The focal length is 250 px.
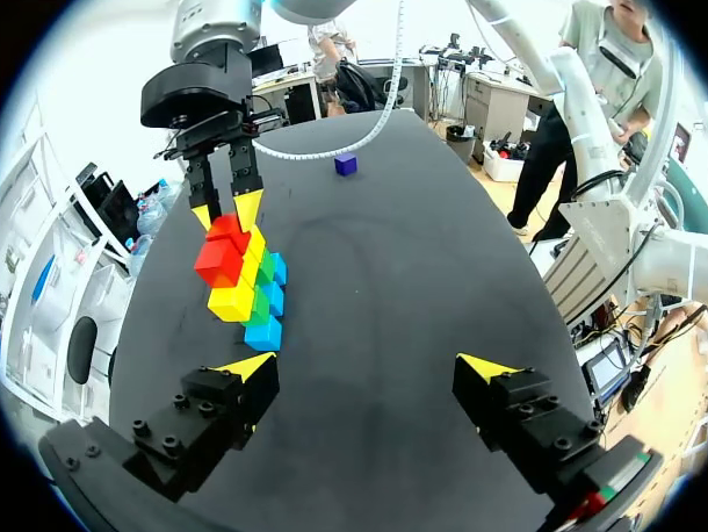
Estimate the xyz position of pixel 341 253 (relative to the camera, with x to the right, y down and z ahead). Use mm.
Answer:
(-16, -16, 317)

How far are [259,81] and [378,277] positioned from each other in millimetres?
2790

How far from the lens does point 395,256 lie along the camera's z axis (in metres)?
0.30

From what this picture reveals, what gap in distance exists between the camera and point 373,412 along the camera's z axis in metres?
0.20

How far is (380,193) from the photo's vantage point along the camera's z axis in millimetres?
386

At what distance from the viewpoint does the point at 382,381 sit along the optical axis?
0.702ft

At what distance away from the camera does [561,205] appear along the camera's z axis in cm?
40.5

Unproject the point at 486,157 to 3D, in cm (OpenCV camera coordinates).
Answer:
(101.6, -84.5, 155.5)

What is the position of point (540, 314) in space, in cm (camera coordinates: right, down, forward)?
(22.0, 5.7, 22.4)

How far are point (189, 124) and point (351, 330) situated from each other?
10.32 inches

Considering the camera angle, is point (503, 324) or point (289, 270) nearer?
point (503, 324)

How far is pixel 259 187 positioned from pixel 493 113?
195.6cm

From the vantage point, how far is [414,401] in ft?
0.65

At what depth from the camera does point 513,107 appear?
51.18 inches

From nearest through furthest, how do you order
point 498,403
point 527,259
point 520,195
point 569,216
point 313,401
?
point 498,403, point 313,401, point 527,259, point 569,216, point 520,195

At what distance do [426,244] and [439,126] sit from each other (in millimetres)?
2508

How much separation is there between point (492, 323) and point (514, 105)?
2005mm

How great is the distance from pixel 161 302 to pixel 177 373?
0.447 feet

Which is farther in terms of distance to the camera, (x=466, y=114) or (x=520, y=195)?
(x=466, y=114)

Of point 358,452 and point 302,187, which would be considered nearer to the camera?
point 358,452

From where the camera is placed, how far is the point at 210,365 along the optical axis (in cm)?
23.9

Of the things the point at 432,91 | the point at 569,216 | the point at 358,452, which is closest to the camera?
the point at 358,452

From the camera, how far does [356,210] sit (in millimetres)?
366
